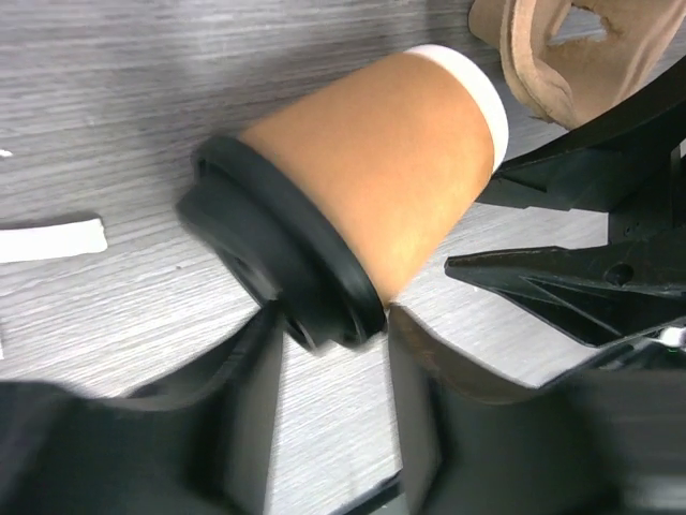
Out of the black lid @ (279,263) and point (258,90), closest to the camera is the black lid @ (279,263).
In this image, the depth of point (266,479) is roughly 11 cm.
In this image, the depth of point (159,109) is roughly 15 cm.
Seen from the camera, point (36,348) lies at a depth of 17 cm.
Along the camera's viewing axis, point (619,190) is 20 cm out.
The distance from the camera to point (650,127) is 16 cm.
Relative to the camera, point (144,276) sits at a depth of 17 cm.
From the black lid @ (279,263) to point (159,109) it is 8 cm.
